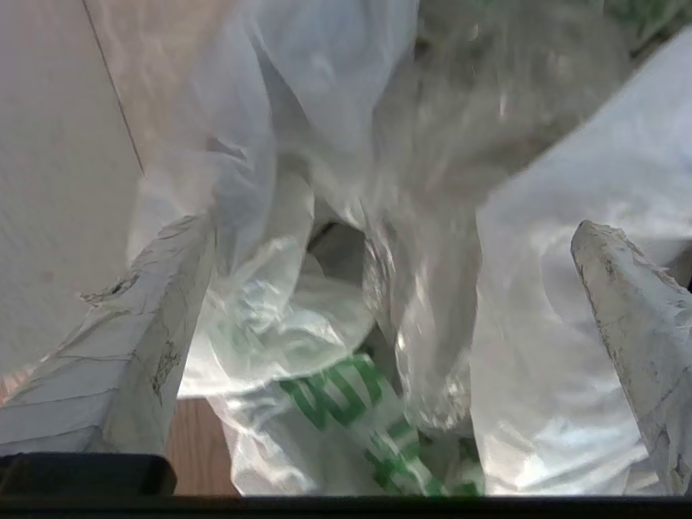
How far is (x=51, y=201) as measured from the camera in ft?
1.175

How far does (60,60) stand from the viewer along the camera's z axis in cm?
40.9

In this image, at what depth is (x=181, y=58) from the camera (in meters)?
0.465

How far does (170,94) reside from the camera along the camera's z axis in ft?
1.555

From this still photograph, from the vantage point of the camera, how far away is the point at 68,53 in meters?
0.419

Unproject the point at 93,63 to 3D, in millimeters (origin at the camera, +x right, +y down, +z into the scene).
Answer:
(-242, -188, 449)

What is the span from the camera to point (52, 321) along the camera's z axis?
0.330 meters

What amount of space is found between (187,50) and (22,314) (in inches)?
11.51

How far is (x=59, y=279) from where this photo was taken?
344mm

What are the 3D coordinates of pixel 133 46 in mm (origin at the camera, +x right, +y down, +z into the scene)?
(-213, -214, 470)

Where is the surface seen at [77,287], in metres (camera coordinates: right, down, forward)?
(-0.204, 0.021, 0.356)

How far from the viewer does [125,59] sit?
1.537 feet

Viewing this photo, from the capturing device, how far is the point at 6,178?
12.90 inches
